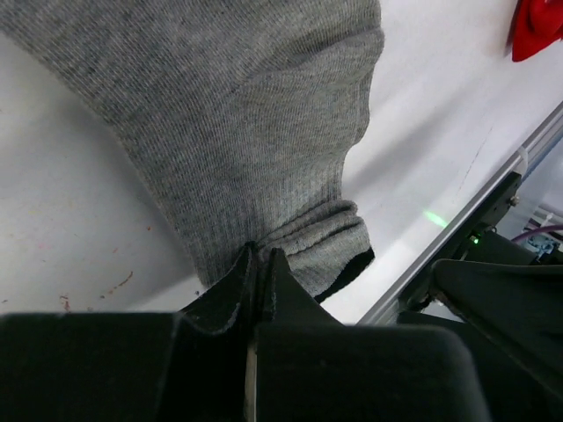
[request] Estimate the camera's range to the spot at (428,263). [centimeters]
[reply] ~33.7cm
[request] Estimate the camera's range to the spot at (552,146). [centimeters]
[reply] ~43.8cm
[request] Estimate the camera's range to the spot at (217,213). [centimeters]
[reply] ~12.6cm
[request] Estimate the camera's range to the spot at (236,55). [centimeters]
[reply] ~10.3cm
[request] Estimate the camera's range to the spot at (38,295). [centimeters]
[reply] ~10.3cm
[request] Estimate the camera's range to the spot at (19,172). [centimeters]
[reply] ~8.4cm
